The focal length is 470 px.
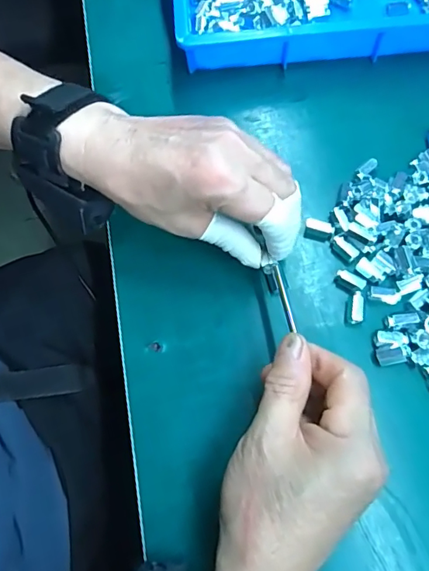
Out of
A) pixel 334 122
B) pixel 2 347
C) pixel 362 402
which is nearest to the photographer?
pixel 362 402

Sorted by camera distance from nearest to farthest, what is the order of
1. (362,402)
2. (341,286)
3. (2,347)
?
(362,402)
(341,286)
(2,347)

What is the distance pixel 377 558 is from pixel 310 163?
0.891 ft

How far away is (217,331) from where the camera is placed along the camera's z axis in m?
0.338

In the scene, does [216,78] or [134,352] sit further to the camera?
[216,78]

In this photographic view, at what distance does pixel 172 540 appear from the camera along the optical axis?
0.295 meters

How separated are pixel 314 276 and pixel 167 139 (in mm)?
150

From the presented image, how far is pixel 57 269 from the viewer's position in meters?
0.447

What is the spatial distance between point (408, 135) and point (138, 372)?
283mm

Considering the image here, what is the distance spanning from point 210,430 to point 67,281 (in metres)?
0.204

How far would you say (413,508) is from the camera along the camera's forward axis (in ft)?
0.977

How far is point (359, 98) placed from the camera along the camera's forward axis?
0.387 metres

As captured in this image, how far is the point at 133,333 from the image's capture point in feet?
1.122

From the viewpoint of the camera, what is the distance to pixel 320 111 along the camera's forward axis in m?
0.386

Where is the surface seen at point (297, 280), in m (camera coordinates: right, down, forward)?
(0.062, -0.004, 0.344)

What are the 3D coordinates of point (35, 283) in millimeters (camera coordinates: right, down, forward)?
(-163, -4, 438)

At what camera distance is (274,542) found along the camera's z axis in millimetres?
237

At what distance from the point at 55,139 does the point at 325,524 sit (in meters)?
0.255

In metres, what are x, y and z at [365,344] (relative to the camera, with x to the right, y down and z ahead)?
(0.107, 0.041, 0.333)

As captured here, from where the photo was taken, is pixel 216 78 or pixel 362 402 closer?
pixel 362 402

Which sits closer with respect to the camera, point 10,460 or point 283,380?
point 283,380

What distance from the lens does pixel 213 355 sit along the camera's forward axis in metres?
0.335

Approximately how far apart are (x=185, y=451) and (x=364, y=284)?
0.539 feet
